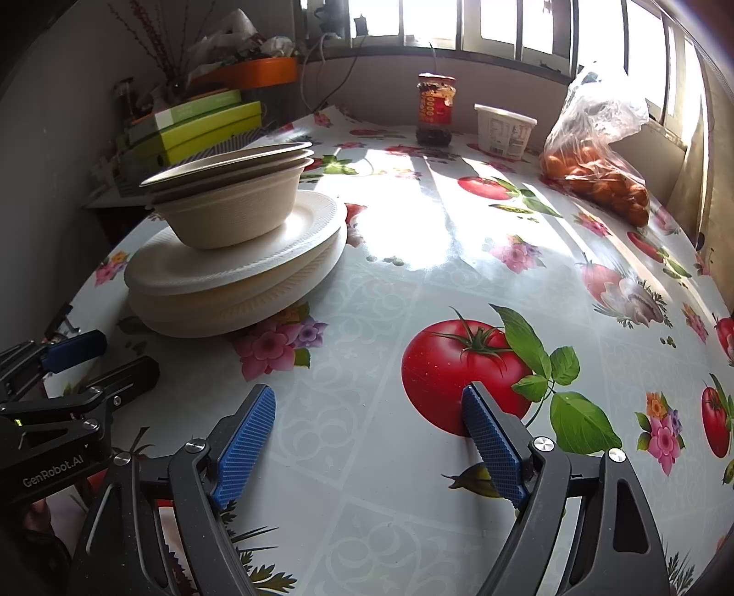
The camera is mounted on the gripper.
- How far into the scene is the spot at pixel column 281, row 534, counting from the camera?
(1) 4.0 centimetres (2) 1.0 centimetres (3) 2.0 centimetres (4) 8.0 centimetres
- 4
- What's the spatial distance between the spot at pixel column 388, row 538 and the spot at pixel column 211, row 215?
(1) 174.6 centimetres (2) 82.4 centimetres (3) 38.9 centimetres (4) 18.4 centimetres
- 4
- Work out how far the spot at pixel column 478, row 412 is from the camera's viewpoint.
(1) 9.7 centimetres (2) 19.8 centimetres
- 1
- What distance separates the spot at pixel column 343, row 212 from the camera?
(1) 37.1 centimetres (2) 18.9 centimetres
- 2
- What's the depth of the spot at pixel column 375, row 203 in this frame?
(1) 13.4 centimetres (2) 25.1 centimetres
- 2
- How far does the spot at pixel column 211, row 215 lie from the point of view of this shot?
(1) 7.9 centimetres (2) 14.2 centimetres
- 2
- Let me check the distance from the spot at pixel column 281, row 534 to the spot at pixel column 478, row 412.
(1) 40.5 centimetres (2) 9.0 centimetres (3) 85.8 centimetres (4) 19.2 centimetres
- 2
